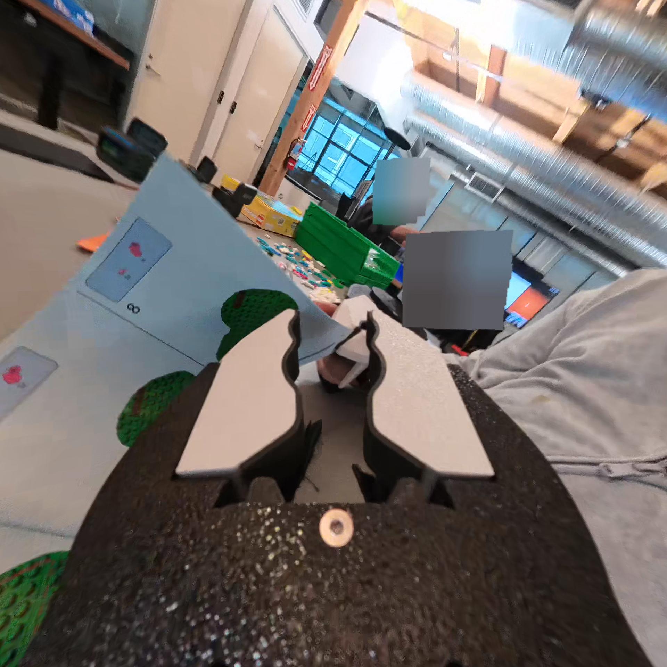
Q: Estimate depth: point [30, 292]. Tell me briefly.
A: Somewhere near 0.197 m.
Q: What's the camera depth reading for point [418, 81]? Tell me briefly.
A: Looks like 4.281 m.
Q: How much greater is the camera distance to point [282, 191] than to point [161, 248]? Answer in a sentence.
A: My estimate is 4.557 m.
Q: From the camera, how far is point [171, 229]? Tell me briefly.
A: Depth: 0.120 m.
Q: What's the camera depth reading for point [487, 86]? Tell me briefly.
A: Somewhere near 3.852 m.
Q: Calculate the distance from point [578, 306] to point [418, 81]. Answer in a sentence.
A: The distance is about 5.600 m.
Q: Point [578, 306] is how far from the camera? Answer in a sentence.
A: I'd estimate 0.317 m.
Q: what is distance between point [171, 229] and point [487, 86]
Tell me briefly.
A: Looks like 5.478 m.
